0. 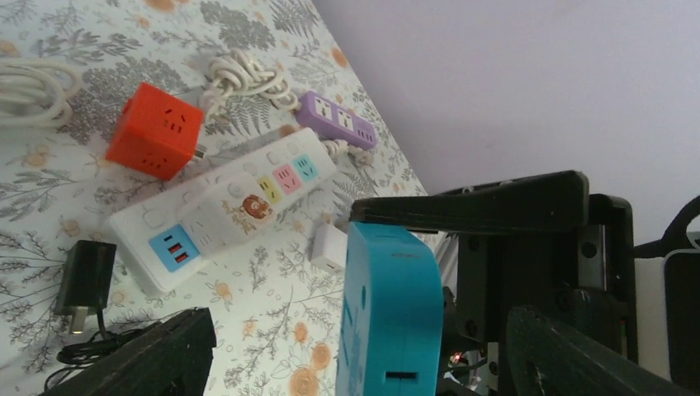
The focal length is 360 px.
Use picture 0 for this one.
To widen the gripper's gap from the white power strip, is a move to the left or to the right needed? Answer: right
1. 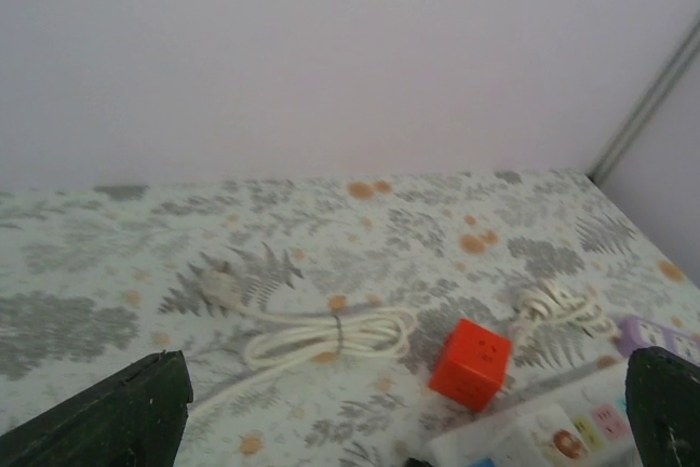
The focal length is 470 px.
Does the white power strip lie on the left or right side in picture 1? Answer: right
